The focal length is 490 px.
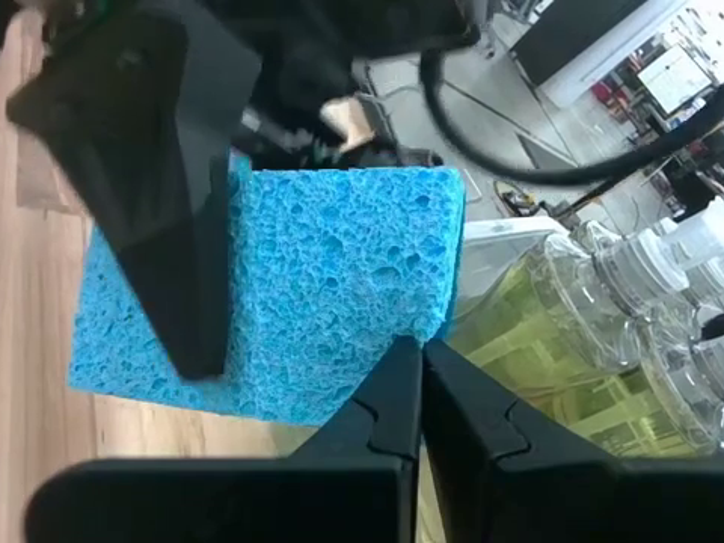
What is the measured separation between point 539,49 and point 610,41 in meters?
0.647

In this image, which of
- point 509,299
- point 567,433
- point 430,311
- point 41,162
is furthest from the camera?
point 41,162

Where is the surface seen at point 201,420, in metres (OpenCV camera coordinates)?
(-0.088, 0.081, 0.270)

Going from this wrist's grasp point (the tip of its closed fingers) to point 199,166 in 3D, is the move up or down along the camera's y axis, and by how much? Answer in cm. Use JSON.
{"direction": "up", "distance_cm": 4.4}

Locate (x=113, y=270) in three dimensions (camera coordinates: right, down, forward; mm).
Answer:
(-68, 0, 137)

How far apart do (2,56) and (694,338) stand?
0.424 metres

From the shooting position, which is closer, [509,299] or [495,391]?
[495,391]

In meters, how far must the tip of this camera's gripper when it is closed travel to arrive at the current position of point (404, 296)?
0.014

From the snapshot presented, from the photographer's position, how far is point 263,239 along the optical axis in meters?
0.121

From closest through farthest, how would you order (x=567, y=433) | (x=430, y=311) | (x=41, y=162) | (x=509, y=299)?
1. (x=567, y=433)
2. (x=430, y=311)
3. (x=509, y=299)
4. (x=41, y=162)

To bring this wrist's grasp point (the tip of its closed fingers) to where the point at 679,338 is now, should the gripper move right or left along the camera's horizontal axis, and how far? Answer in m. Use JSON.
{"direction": "right", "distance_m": 0.128}

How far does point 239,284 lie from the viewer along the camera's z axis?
12.3cm

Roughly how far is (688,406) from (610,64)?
5.277 m

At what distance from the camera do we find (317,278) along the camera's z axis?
117mm

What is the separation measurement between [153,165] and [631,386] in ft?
0.705

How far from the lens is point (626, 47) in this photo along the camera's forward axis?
4.420 m

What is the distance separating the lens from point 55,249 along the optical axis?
269 mm

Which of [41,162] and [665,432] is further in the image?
[41,162]

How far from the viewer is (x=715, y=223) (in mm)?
180

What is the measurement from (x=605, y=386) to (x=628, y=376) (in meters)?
0.011

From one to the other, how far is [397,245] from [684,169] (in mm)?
3693

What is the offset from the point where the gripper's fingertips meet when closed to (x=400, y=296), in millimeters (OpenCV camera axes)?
(-4, -13, 1)

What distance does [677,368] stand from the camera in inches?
8.49

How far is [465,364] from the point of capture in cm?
9.1

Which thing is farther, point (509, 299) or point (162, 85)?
point (509, 299)

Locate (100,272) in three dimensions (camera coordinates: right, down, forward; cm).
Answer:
(-7.3, 0.0, 13.8)

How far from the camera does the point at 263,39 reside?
6.19 inches
